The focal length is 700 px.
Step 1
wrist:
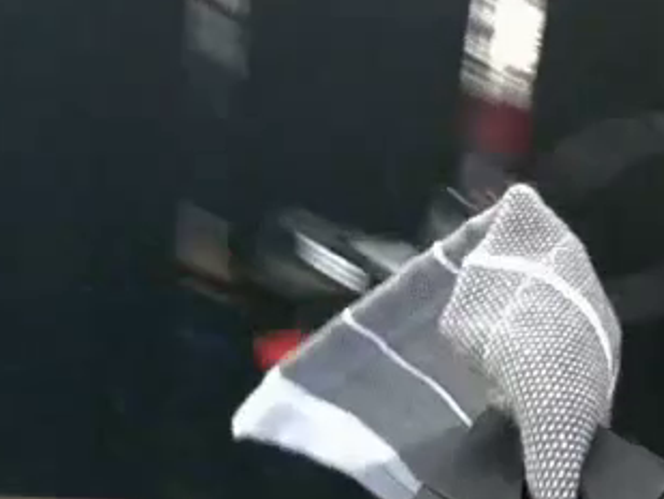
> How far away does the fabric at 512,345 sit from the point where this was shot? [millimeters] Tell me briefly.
The fabric at 512,345 is at a depth of 88 mm.
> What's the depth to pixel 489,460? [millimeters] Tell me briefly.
Pixel 489,460 has a depth from the camera of 75 mm.
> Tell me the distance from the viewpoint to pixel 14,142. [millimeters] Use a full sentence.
In this image, the depth of pixel 14,142 is roughly 696 mm.
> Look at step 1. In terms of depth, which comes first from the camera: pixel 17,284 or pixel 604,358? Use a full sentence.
Between pixel 17,284 and pixel 604,358, the one that comes first in depth is pixel 604,358.
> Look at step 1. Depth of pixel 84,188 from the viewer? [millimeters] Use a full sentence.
Relative to the camera, pixel 84,188 sits at a depth of 686 mm.
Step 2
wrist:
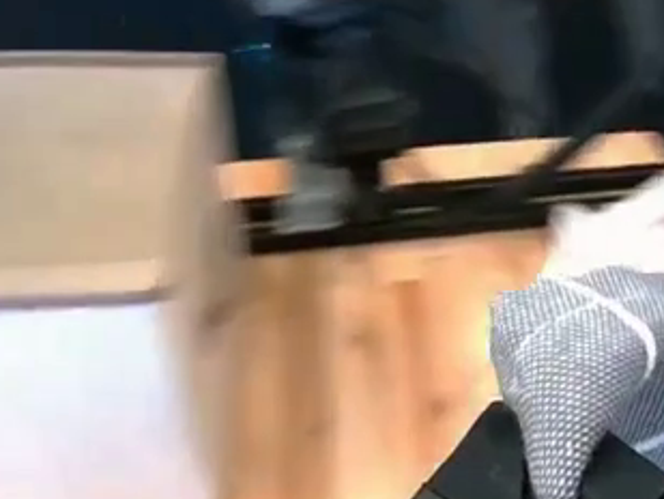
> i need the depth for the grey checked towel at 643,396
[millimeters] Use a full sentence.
The photo places the grey checked towel at 643,396 at a depth of 86 mm.
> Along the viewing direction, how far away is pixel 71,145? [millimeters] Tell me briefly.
The scene depth at pixel 71,145 is 635 mm.
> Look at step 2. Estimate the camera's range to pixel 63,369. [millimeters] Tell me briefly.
The scene depth at pixel 63,369 is 395 mm.
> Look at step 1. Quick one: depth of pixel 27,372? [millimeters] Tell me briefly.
The range from the camera to pixel 27,372 is 710 mm.
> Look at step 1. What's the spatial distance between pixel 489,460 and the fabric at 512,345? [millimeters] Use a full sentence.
The distance of pixel 489,460 from the fabric at 512,345 is about 18 mm.
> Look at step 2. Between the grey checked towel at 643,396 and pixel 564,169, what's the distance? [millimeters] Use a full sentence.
Measured point to point, the grey checked towel at 643,396 and pixel 564,169 are 636 mm apart.
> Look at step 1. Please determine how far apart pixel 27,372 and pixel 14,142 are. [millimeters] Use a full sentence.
Measured in 3D, the distance from pixel 27,372 to pixel 14,142 is 211 mm.
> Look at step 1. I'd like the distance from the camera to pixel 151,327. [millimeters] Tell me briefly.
Measured from the camera, pixel 151,327 is 684 mm away.
